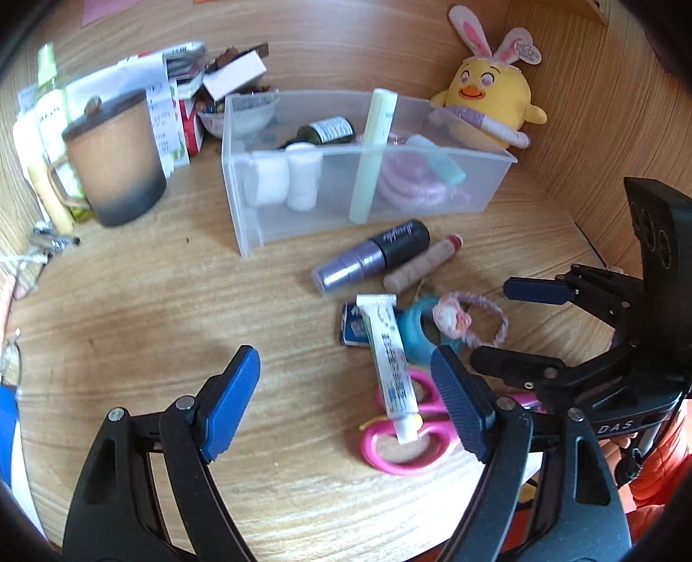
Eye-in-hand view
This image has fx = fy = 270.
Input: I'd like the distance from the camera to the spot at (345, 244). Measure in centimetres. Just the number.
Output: 20.1
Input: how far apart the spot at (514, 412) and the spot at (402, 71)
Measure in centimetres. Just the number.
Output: 47.8
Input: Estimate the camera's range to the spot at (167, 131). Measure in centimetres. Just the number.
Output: 20.8
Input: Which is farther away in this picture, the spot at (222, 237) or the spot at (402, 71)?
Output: spot at (402, 71)
